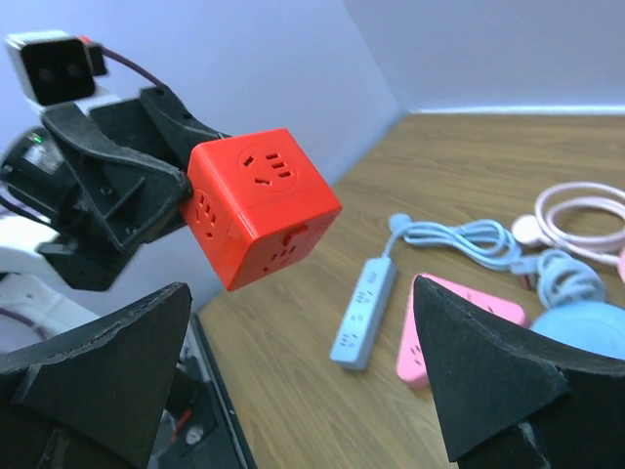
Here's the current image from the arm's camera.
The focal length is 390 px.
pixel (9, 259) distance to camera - 40.5 cm
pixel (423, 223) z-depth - 58.2 cm
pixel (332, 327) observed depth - 59.0 cm
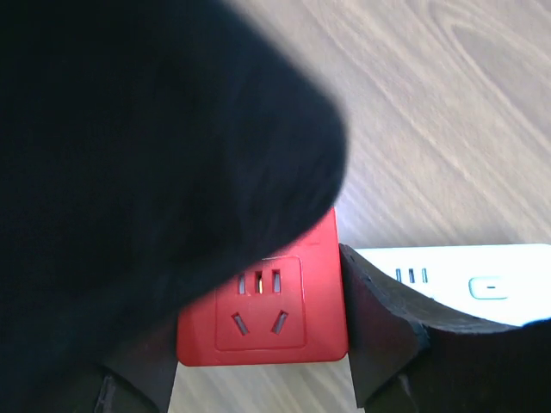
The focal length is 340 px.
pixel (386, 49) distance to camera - 22.2 cm
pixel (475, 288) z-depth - 16.3 cm
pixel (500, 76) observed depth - 20.6 cm
